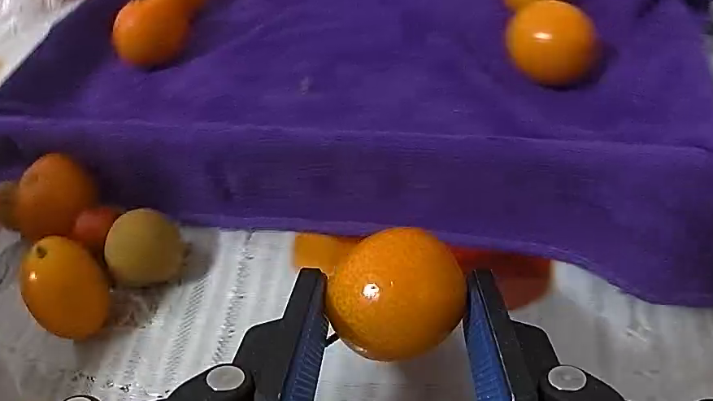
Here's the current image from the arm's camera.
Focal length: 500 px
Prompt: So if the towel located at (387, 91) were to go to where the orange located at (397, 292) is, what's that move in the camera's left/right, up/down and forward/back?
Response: Right: 0.1 inches, down: 2.2 inches, back: 3.9 inches.

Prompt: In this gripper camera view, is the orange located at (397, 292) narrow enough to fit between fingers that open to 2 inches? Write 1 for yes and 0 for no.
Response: 1

